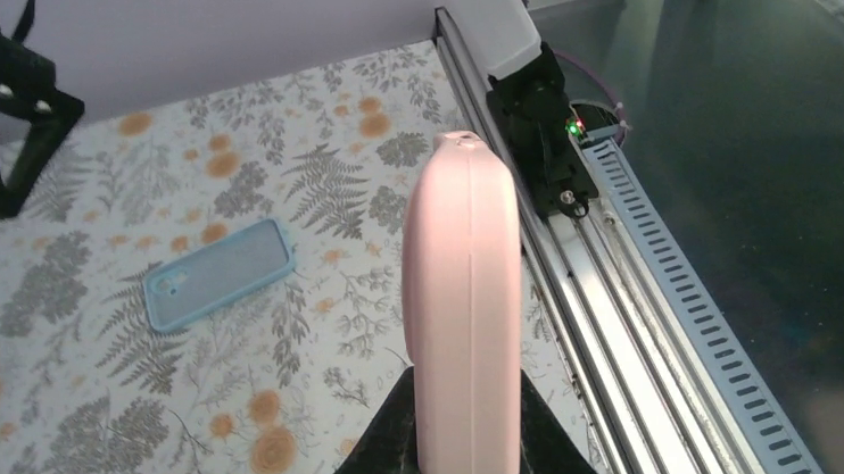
From end to end, how long is the phone case at x=198, y=283? Measure in m. No need to be exact.
Looks like 0.16 metres.
what is distance of the pink case at x=463, y=246 to the camera
Measure in m. No need to be exact.
Somewhere near 0.06 metres.
